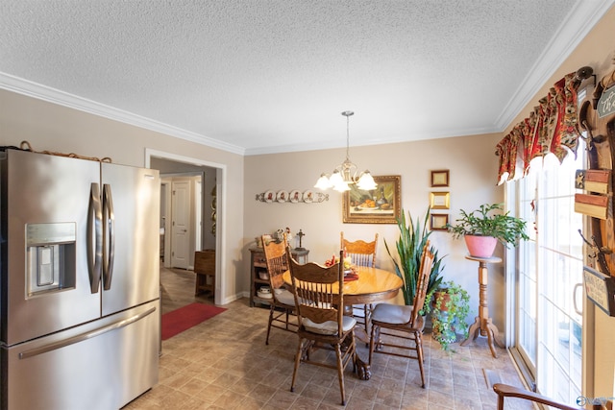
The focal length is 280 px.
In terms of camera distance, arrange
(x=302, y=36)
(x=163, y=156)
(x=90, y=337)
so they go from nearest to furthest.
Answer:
(x=302, y=36), (x=90, y=337), (x=163, y=156)

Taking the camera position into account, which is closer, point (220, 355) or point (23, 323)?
point (23, 323)

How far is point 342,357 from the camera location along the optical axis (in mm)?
2400

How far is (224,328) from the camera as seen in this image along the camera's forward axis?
333cm

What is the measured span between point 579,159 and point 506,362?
2.03 m

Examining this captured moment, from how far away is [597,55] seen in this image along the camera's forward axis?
125 centimetres

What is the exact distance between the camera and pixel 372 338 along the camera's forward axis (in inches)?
98.2

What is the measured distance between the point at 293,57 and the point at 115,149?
2.08 meters

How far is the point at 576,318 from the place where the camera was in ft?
5.39

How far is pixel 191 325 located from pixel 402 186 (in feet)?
10.2

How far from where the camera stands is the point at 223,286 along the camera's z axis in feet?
13.5

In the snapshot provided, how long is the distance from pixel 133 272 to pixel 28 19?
1559 millimetres

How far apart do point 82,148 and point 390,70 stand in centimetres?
264

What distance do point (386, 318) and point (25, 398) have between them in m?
2.42

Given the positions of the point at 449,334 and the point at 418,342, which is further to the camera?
the point at 449,334

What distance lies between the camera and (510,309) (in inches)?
113

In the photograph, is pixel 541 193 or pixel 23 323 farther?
pixel 541 193

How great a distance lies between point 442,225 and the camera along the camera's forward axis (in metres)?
3.32

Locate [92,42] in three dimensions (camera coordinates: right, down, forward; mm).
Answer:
(-1214, -918, 1587)

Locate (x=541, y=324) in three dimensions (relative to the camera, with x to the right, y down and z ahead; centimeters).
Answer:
(178, 91, 214)

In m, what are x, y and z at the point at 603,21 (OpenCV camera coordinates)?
(1.27, -0.78, 1.20)

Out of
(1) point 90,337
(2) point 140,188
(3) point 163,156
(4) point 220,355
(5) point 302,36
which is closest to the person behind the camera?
(5) point 302,36

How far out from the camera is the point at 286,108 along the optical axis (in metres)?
2.63
